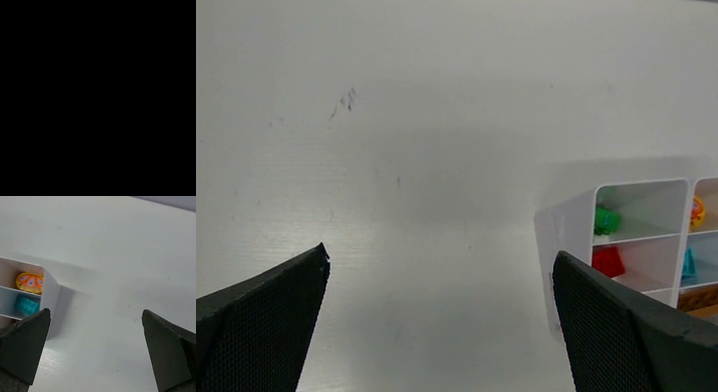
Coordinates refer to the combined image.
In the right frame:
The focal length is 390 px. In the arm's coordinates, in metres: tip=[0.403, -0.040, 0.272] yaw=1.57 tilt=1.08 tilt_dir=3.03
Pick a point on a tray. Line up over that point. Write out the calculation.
Tray: at (561, 237)
Where the gripper would land: (396, 274)
Error right in the image ≈ 0.155 m
Error up in the image ≈ 0.036 m
Image right, in the arm's axes = (cos(yaw), sin(yaw)) = (cos(1.57), sin(1.57)) = (0.001, 1.000)
Image up, in the arm's axes = (-sin(yaw), cos(yaw)) = (-1.000, 0.001)
Move = error right × image right + error up × image up = 0.155 × (0.001, 1.000) + 0.036 × (-1.000, 0.001) = (-0.036, 0.155) m
Target = tip + move = (0.403, -0.040) + (-0.036, 0.155) = (0.367, 0.115) m
Length of the move = √((-0.036)² + 0.155²) = 0.159 m
Lined up to begin with (within 0.02 m)? 0.159 ≥ 0.02, so no
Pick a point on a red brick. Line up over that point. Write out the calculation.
Red brick: at (608, 260)
Where the gripper would land: (396, 274)
Error right in the image ≈ 0.231 m
Error up in the image ≈ 0.017 m
Image right, in the arm's axes = (cos(yaw), sin(yaw)) = (cos(1.57), sin(1.57)) = (0.001, 1.000)
Image up, in the arm's axes = (-sin(yaw), cos(yaw)) = (-1.000, 0.001)
Move = error right × image right + error up × image up = 0.231 × (0.001, 1.000) + 0.017 × (-1.000, 0.001) = (-0.017, 0.231) m
Target = tip + move = (0.403, -0.040) + (-0.017, 0.231) = (0.386, 0.191) m
Length of the move = √((-0.017)² + 0.231²) = 0.232 m
Lined up to begin with (within 0.02 m)? 0.232 ≥ 0.02, so no
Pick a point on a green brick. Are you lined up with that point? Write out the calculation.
Green brick: at (607, 220)
Where the gripper would land: (396, 274)
Error right in the image ≈ 0.223 m
Error up in the image ≈ 0.060 m
Image right, in the arm's axes = (cos(yaw), sin(yaw)) = (cos(1.57), sin(1.57)) = (0.001, 1.000)
Image up, in the arm's axes = (-sin(yaw), cos(yaw)) = (-1.000, 0.001)
Move = error right × image right + error up × image up = 0.223 × (0.001, 1.000) + 0.060 × (-1.000, 0.001) = (-0.060, 0.223) m
Target = tip + move = (0.403, -0.040) + (-0.060, 0.223) = (0.343, 0.183) m
Length of the move = √((-0.060)² + 0.223²) = 0.231 m
Lined up (within 0.02 m)? 0.231 ≥ 0.02, so no
